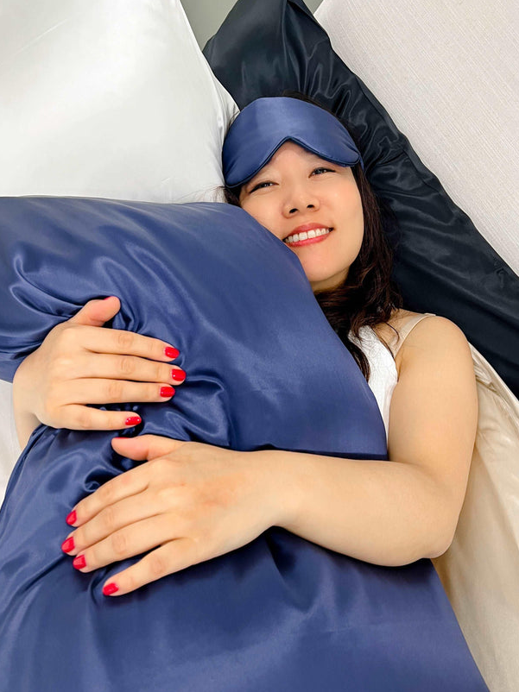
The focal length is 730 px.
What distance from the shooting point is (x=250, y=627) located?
23.7 inches

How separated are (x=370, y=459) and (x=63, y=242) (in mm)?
413

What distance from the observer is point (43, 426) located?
31.2 inches

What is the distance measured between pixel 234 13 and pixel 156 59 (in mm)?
298

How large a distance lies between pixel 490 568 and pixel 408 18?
0.89 metres

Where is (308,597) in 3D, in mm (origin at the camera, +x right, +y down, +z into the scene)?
(43, 221, 644)

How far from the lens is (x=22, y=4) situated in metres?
1.04

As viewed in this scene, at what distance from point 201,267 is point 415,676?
0.45 metres

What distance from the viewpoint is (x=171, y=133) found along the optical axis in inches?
42.1

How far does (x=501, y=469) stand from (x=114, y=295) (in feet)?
1.79

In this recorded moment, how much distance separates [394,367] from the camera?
3.48 ft

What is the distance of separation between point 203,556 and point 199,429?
147 mm

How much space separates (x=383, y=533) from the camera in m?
0.75

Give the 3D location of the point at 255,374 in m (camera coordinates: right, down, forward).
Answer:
(0.00, 0.03, 0.76)

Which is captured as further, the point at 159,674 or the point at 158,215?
the point at 158,215

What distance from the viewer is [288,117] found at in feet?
3.61

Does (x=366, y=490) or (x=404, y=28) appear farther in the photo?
(x=404, y=28)

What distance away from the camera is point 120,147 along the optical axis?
1042mm

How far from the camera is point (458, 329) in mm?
1094

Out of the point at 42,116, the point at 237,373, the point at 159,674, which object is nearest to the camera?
the point at 159,674

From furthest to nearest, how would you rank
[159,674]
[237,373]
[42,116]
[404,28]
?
[404,28] → [42,116] → [237,373] → [159,674]

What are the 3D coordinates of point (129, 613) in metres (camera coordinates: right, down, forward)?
(-0.11, 0.22, 0.60)

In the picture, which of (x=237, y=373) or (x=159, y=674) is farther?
(x=237, y=373)
